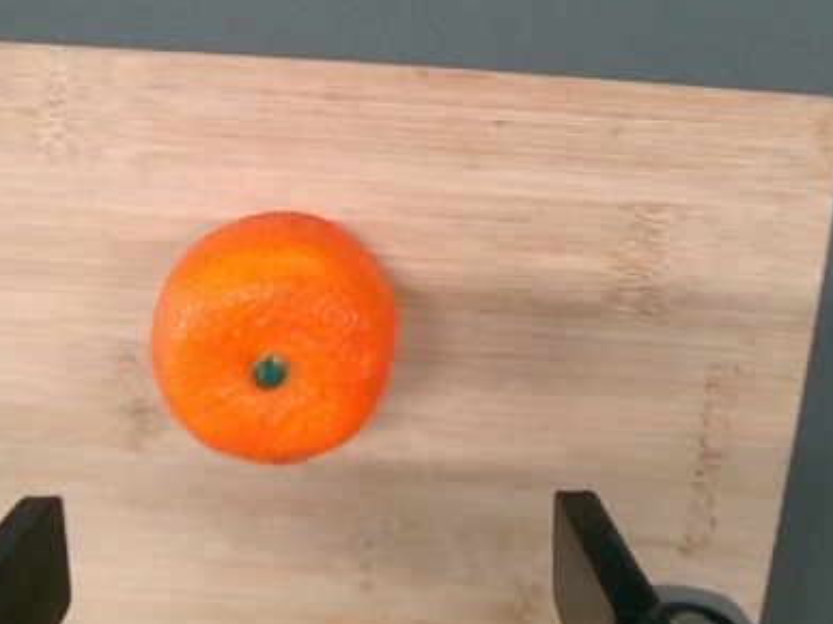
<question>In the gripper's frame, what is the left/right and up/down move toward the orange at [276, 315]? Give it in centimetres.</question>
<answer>left 1.2 centimetres, up 3.8 centimetres</answer>
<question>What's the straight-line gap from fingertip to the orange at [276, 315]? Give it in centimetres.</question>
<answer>roughly 6.1 centimetres</answer>
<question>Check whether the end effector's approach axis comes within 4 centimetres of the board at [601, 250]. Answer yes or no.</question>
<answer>no</answer>
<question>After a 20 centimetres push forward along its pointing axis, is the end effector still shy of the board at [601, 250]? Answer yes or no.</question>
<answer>no</answer>
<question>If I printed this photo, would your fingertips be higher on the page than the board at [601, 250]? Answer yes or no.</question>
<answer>no</answer>
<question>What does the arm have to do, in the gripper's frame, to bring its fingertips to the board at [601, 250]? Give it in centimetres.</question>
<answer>right 8.2 centimetres, up 4.9 centimetres, forward 9.6 centimetres</answer>
